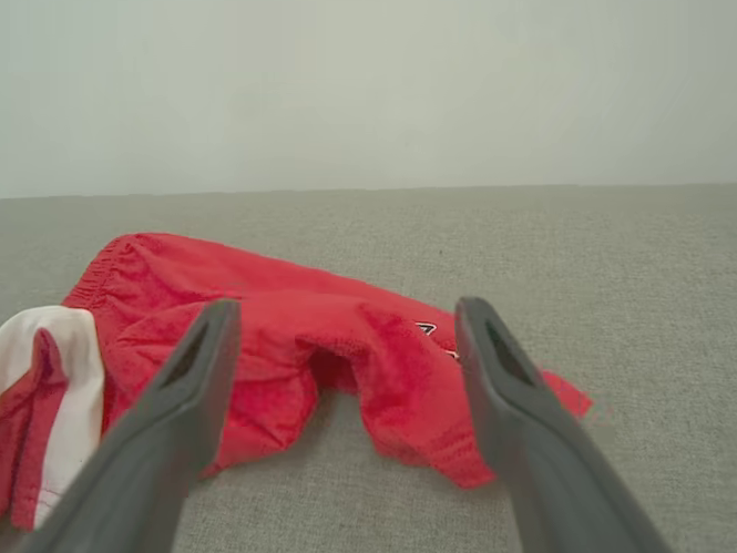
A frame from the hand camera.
Prompt: What distance separates point column 27, row 200 from the camera? Round it. Say it as you would aloud.
Response: fifty-seven centimetres

Prompt: Estimate the true distance between point column 665, row 1 and point column 27, row 200. Round it. Say it as you would aloud.
Response: sixty-five centimetres

Prompt: Which has the larger depth value, point column 692, row 267 or point column 444, row 502?
Response: point column 692, row 267

Prompt: What's the 3D distance point column 692, row 267 to point column 9, row 411? Round it. Say it as you would aloud.
Response: thirty-five centimetres

Prompt: Looking at this photo, is point column 665, row 1 farther from the camera than point column 9, row 411?
Response: yes

Prompt: What's the z-distance of point column 559, row 161 from the camera? Round it. Say it as you would aloud.
Response: fifty-seven centimetres

Prompt: Guess how far point column 346, row 523 is from the lens. Round it. Say it as you would aloud.
Response: twenty-one centimetres

